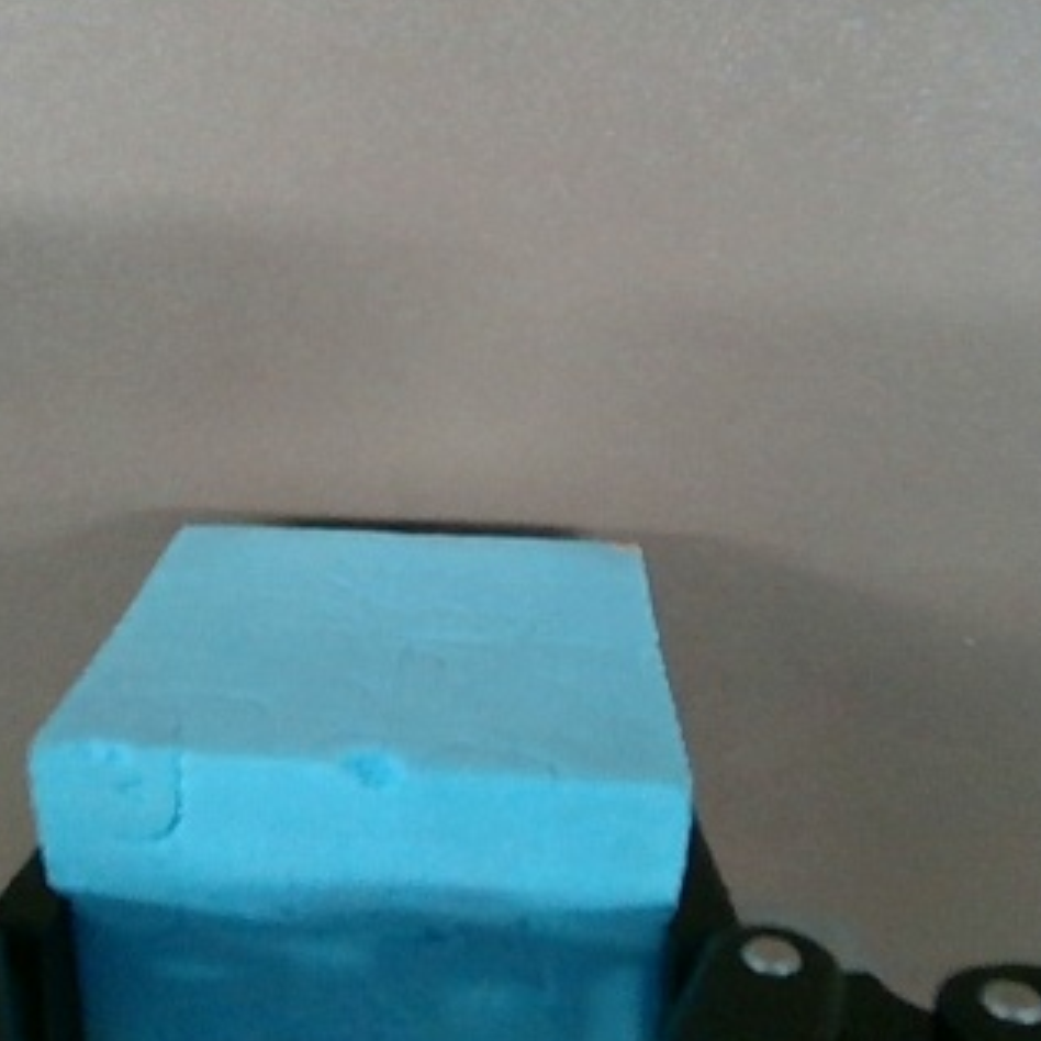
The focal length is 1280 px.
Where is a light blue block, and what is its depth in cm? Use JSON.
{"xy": [367, 782], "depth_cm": 11.0}
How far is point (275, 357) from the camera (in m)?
0.18
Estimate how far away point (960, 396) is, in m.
0.18
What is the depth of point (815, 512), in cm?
18.8
